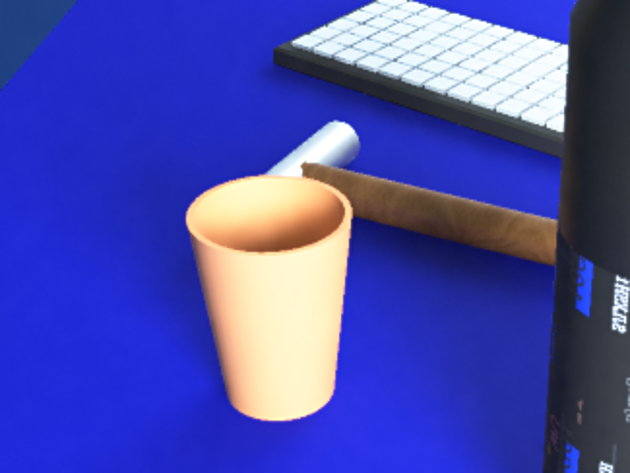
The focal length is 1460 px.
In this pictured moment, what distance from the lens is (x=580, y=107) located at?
481mm

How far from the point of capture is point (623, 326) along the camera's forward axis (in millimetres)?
500

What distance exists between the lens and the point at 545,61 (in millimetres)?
987

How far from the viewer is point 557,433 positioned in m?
0.552

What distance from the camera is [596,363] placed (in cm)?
51.5

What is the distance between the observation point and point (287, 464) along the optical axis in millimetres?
655

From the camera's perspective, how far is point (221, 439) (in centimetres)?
67.3

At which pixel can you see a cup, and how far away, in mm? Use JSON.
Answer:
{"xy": [274, 291], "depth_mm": 637}

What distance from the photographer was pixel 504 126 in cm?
91.7

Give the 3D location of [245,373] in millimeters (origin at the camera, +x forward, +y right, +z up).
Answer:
(670, -32, -62)
